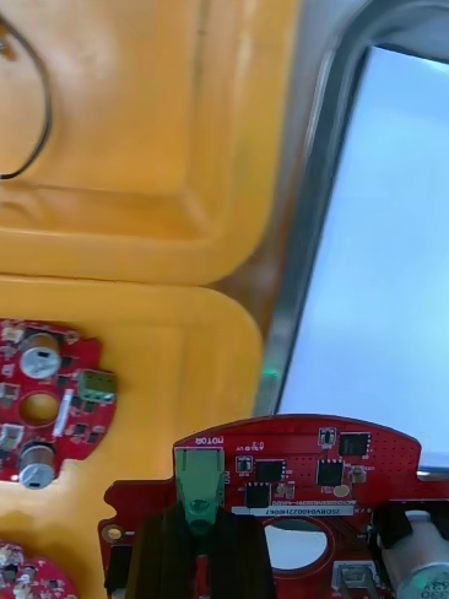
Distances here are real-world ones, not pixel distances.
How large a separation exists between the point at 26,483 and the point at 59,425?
3.0cm

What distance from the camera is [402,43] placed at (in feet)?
0.667

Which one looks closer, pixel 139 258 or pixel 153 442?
pixel 139 258

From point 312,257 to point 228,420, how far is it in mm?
93

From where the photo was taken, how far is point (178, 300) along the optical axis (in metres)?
0.163

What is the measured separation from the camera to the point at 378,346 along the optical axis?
257mm

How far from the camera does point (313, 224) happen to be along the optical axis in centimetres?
19.9

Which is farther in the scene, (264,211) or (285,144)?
(285,144)

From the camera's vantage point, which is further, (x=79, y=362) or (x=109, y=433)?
(x=109, y=433)

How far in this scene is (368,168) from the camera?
22.3 centimetres

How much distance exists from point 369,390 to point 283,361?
0.064 metres

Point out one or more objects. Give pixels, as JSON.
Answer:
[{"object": "round red circuit board", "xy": [324, 442]}]

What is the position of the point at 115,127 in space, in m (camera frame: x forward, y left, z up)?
(0.201, 0.046, 0.073)

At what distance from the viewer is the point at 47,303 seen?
157 mm

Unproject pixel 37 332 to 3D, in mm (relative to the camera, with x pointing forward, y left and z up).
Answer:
(215, 85, -15)

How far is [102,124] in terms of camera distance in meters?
0.200

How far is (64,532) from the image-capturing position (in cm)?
27.0

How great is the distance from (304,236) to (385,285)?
2.71 inches
